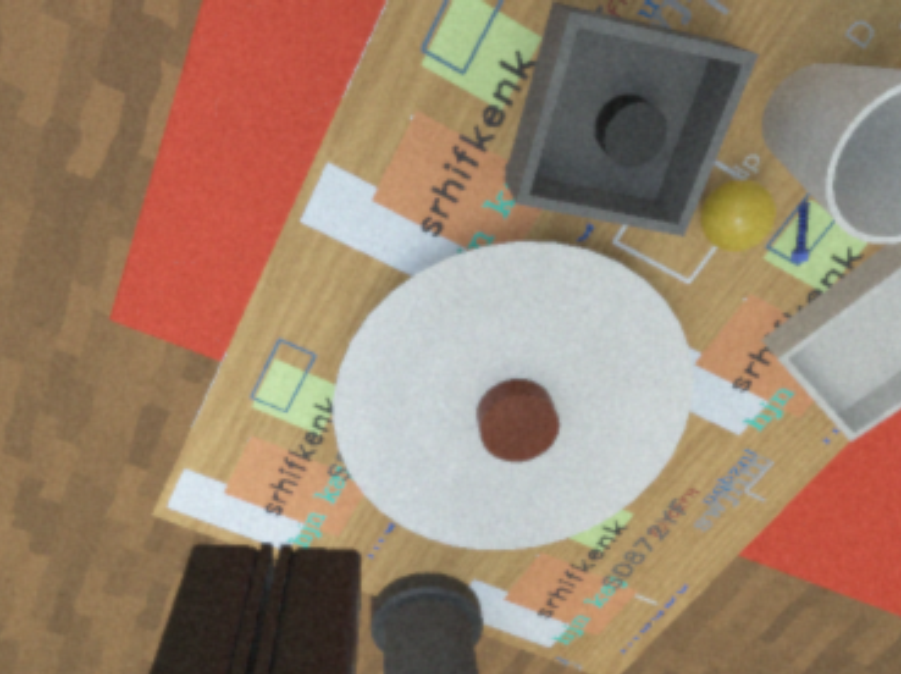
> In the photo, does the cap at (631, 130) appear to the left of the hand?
No
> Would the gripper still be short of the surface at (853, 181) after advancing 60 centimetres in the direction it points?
No
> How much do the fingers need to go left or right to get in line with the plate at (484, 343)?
7.1 centimetres right
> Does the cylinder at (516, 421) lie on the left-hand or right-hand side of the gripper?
Right
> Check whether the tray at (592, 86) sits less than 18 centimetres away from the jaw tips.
No
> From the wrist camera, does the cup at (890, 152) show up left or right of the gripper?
Right
